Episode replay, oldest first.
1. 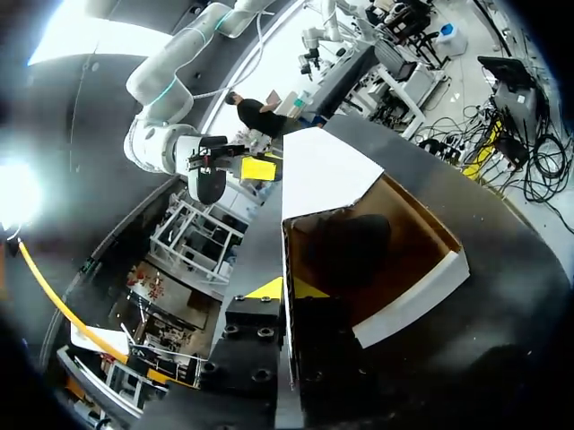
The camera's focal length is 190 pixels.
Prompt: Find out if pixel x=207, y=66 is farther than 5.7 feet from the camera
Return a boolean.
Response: true

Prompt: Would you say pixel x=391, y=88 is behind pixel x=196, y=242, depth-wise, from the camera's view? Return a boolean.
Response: false

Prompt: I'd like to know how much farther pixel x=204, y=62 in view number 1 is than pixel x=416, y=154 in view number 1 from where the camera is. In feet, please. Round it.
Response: ~9 feet

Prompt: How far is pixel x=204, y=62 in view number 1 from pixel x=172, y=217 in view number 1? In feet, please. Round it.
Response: ~11 feet

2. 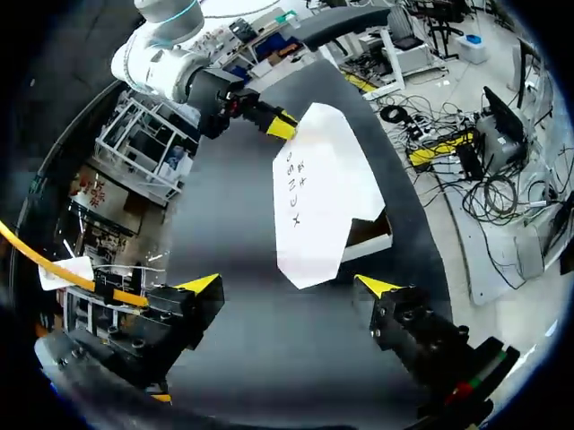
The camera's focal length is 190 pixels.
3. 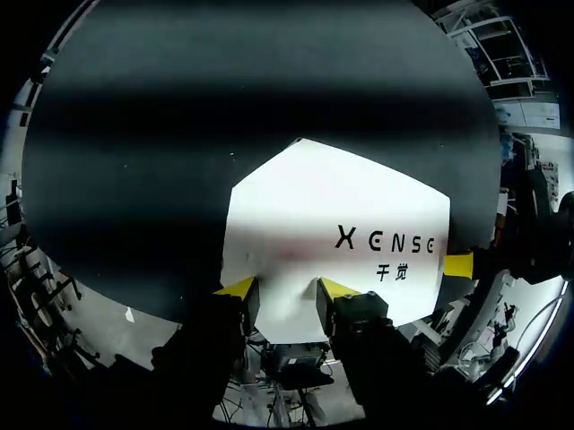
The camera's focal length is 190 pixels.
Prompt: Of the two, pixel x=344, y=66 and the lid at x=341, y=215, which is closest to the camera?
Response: the lid at x=341, y=215

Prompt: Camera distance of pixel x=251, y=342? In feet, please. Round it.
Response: ~3 feet

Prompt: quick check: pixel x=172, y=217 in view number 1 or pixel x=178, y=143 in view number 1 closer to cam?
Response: pixel x=178, y=143 in view number 1

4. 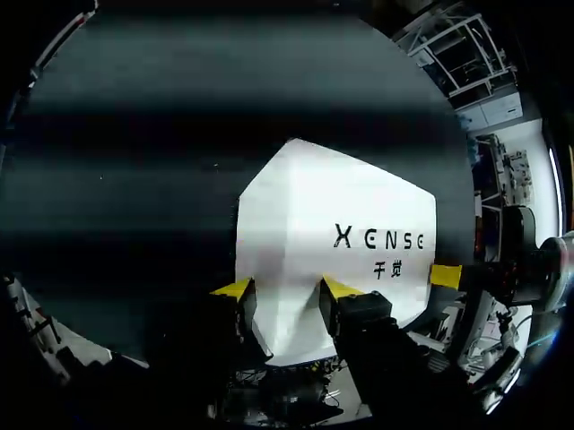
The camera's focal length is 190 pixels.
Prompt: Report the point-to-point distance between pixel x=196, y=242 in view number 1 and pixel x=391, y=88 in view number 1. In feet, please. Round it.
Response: ~12 feet

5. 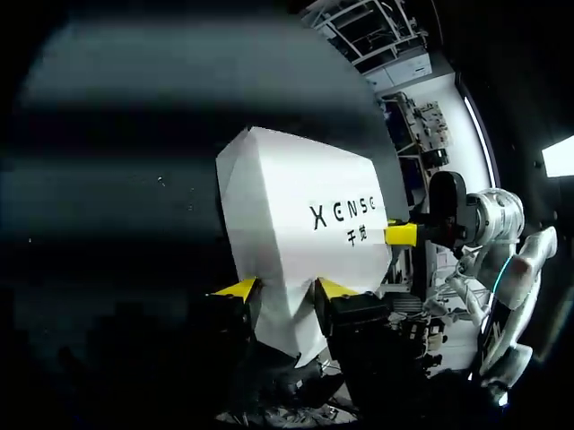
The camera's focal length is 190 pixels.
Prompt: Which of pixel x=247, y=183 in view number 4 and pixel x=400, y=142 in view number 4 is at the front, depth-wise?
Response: pixel x=247, y=183 in view number 4

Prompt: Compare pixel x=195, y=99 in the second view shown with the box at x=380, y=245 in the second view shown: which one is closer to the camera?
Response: the box at x=380, y=245 in the second view shown

